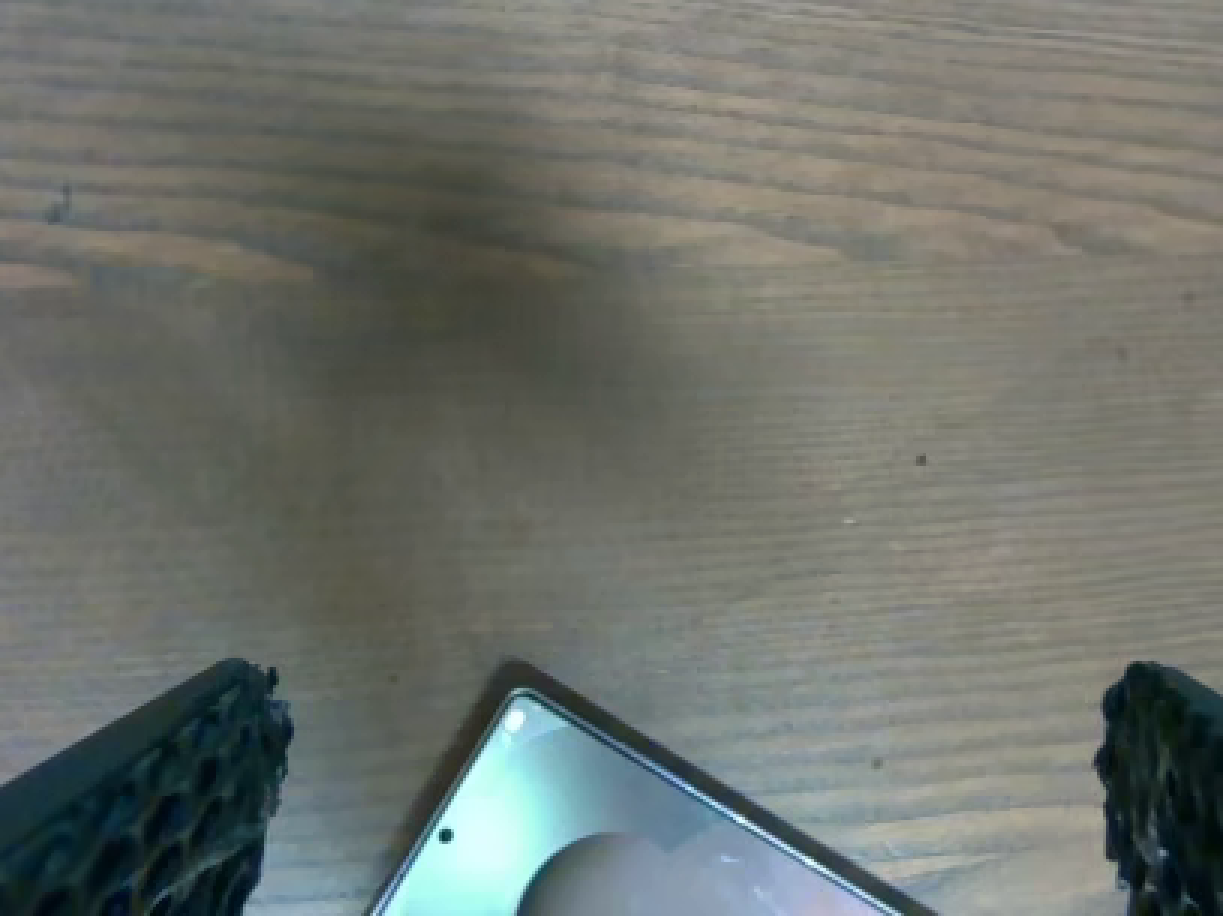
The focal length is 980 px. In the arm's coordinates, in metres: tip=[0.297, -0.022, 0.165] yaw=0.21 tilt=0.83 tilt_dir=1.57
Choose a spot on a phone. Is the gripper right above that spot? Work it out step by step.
Phone: pixel (587, 827)
Where the gripper would land: (555, 726)
Offset right in the image ≈ 0.009 m
Offset up in the image ≈ -0.023 m
Image right, in the arm's axes = (cos(yaw), sin(yaw)) = (cos(0.21), sin(0.21)) = (0.978, 0.208)
Image up, in the arm's axes = (-sin(yaw), cos(yaw)) = (-0.208, 0.978)
Move = offset right × image right + offset up × image up = 0.009 × (0.978, 0.208) + (-0.023) × (-0.208, 0.978) = (0.014, -0.021) m
New position = tip + move = (0.297, -0.022) + (0.014, -0.021) = (0.311, -0.043) m
Distance to move = √(0.014² + (-0.021)²) = 0.025 m
Lined up (within 0.02 m)? 0.025 ≥ 0.02, so no
